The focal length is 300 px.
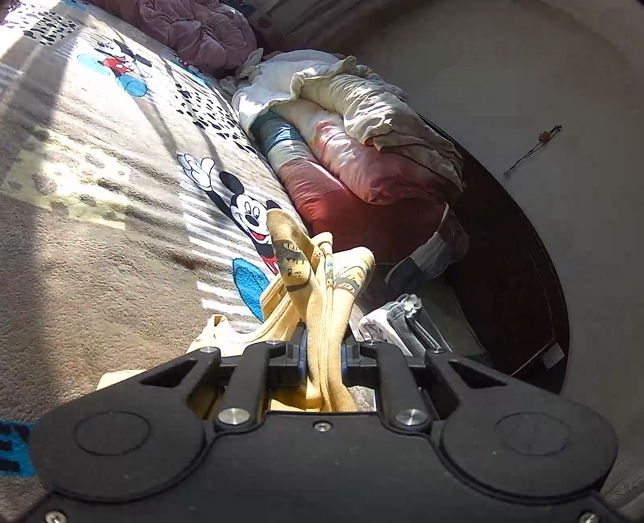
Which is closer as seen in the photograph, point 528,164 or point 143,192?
point 143,192

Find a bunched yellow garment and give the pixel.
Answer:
(317, 281)

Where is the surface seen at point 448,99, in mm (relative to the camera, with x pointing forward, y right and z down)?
(1228, 611, -781)

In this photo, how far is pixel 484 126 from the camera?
3.657ft

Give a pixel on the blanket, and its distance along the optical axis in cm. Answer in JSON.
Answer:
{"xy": [100, 241], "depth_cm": 21.1}

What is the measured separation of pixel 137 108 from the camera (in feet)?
1.30

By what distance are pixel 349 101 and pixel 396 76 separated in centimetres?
97.0

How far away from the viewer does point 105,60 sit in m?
0.39

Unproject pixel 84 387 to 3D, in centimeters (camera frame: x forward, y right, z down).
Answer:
(13.0, -15.0, 8.1)

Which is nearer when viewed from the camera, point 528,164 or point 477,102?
point 528,164

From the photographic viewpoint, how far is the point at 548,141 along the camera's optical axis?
94.2cm

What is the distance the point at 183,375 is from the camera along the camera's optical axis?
8.1cm

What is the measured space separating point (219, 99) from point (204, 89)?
64mm

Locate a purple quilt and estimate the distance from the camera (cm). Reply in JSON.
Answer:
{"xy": [201, 28], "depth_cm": 91.5}

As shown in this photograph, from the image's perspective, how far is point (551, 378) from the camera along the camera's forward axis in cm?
78.0

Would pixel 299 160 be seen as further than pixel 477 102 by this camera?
No

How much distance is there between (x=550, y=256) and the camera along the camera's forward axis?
35.08 inches

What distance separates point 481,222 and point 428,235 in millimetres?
418

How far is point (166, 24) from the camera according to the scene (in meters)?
0.82

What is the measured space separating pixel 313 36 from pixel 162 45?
37.57 inches
